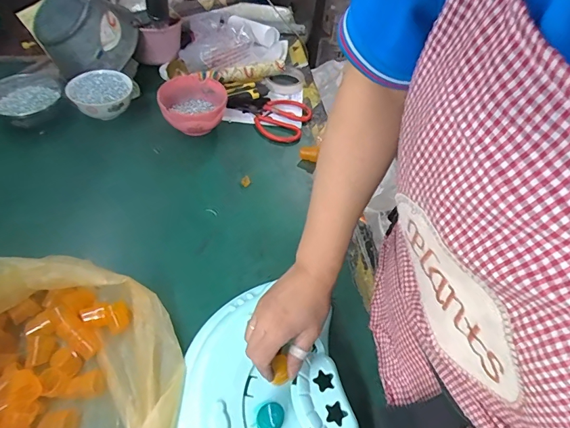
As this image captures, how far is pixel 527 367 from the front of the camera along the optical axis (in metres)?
0.175

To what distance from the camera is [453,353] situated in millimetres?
252

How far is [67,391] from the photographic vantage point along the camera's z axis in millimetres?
419

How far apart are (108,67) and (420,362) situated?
28.24 inches

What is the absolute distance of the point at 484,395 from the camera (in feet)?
0.794

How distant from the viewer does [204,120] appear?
2.227 ft

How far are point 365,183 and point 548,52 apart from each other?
248 millimetres

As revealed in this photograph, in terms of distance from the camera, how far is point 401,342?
14.84 inches

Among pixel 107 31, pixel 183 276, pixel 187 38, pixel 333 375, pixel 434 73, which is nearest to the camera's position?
pixel 434 73

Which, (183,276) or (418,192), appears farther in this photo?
(183,276)

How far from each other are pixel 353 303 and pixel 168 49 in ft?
2.216

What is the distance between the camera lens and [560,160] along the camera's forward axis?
0.465ft

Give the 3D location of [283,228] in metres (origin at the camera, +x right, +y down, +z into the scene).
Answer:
(-0.002, 0.023, 0.623)

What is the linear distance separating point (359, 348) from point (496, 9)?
1.446 feet

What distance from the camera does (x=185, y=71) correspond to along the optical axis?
782 mm

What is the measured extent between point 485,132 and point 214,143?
23.99 inches

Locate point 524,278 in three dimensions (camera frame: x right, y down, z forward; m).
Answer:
(0.100, 0.027, 0.161)

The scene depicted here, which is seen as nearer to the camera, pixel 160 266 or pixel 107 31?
pixel 160 266

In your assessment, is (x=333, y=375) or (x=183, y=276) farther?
(x=183, y=276)

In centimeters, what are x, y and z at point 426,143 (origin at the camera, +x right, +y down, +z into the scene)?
(7.6, -3.8, 20.7)

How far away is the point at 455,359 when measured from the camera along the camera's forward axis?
0.252m

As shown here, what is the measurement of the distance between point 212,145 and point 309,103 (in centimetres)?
24.3

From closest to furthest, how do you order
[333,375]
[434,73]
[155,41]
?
[434,73], [333,375], [155,41]
